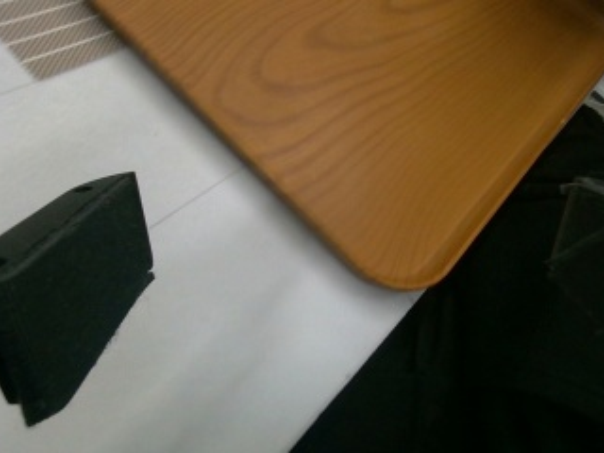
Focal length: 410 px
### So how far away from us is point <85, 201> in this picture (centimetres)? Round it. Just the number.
7

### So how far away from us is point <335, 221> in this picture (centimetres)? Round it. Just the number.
20

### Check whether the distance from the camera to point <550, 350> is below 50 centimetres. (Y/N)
Y

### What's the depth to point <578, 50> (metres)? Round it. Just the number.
0.33

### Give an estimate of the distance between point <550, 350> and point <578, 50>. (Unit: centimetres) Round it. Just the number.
26

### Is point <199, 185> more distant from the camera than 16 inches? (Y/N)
N

